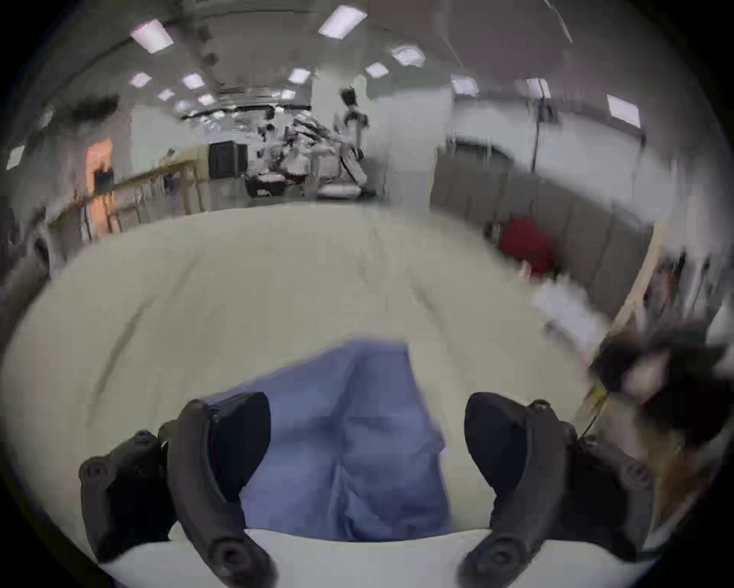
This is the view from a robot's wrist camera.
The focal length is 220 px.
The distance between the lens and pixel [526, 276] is 20.5 inches.
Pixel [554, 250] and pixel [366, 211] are 25.8 inches apart.
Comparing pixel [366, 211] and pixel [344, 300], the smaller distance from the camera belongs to pixel [344, 300].
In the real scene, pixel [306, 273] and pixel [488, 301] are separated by 13.1 inches, point to point.
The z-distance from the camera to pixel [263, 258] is 14.9 inches.
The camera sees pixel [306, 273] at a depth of 13.9 inches.
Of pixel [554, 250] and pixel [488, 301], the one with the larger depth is pixel [554, 250].
